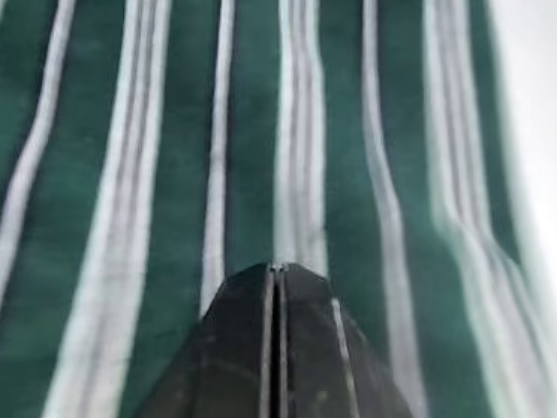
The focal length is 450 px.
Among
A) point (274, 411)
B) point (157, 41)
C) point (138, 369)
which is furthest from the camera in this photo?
point (157, 41)

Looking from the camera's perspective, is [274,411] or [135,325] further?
[135,325]

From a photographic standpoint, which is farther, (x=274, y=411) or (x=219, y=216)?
(x=219, y=216)

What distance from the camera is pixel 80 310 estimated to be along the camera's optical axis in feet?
0.285

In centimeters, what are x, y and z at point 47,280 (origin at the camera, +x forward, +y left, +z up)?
(8.8, 4.6, -1.4)

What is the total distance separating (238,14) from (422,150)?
0.062 m

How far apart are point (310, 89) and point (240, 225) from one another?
4.1 cm

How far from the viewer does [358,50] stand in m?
0.128

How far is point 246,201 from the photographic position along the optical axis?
0.106 meters

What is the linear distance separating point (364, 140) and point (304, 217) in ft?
0.086

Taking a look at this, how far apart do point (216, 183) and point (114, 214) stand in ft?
0.079

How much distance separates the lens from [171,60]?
115 millimetres

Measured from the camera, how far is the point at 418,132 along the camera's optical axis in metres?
0.129

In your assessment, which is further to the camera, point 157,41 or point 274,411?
point 157,41

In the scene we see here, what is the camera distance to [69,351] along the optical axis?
0.274 feet

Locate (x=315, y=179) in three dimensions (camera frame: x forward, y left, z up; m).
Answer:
(0.110, -0.009, 0.007)

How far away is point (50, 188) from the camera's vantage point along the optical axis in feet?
0.315

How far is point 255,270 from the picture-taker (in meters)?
0.080

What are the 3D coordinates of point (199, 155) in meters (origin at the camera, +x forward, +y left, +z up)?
(0.108, 0.019, 0.013)

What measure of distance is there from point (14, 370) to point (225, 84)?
0.257 ft

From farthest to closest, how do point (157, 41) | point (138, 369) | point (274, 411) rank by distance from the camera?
point (157, 41)
point (138, 369)
point (274, 411)

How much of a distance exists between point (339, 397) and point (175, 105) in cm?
7.9

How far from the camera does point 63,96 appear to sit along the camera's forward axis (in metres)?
0.105
